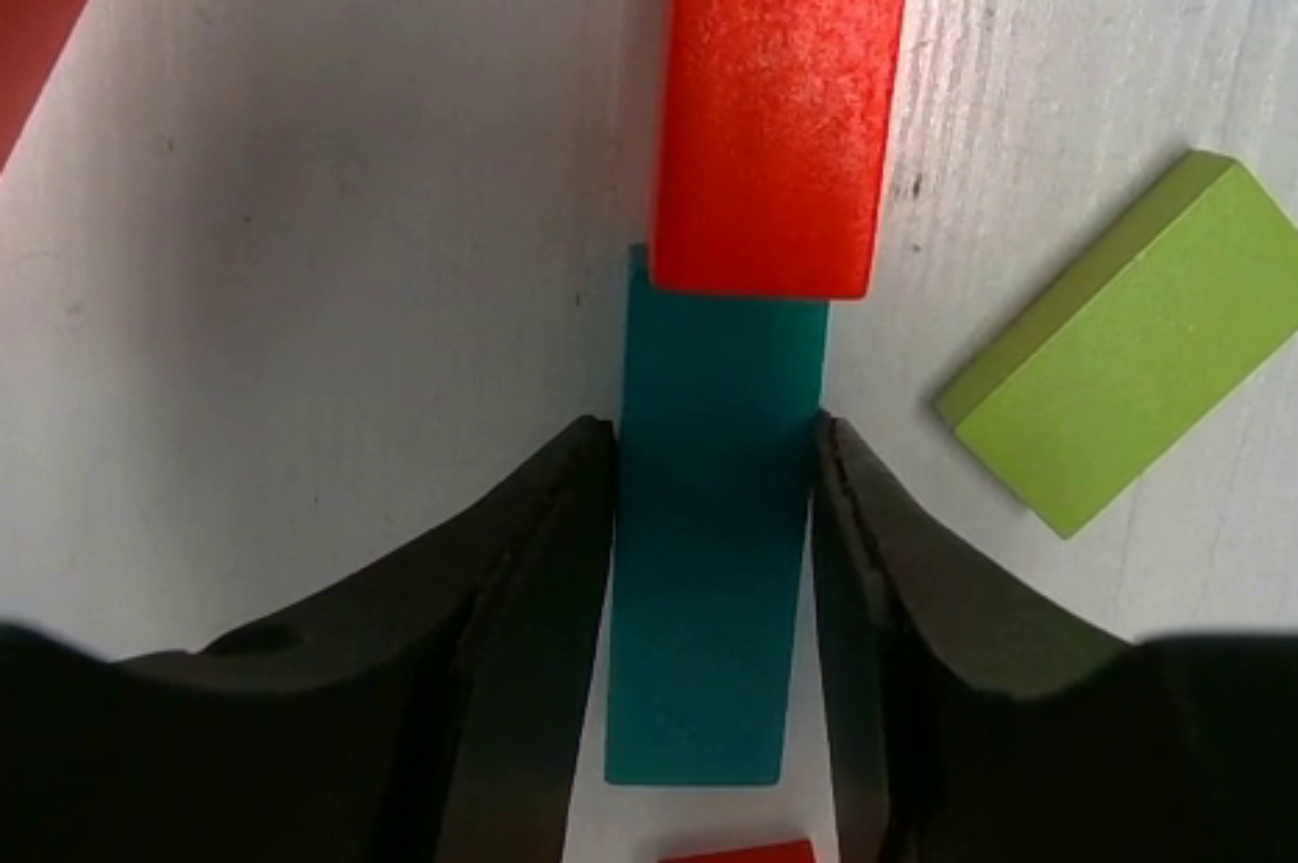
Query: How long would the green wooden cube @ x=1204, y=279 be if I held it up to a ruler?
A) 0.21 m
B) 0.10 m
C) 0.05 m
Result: C) 0.05 m
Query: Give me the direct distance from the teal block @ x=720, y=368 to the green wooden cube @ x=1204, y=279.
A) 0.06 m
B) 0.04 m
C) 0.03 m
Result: A) 0.06 m
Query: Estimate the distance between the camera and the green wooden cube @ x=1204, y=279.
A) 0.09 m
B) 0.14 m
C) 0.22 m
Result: B) 0.14 m
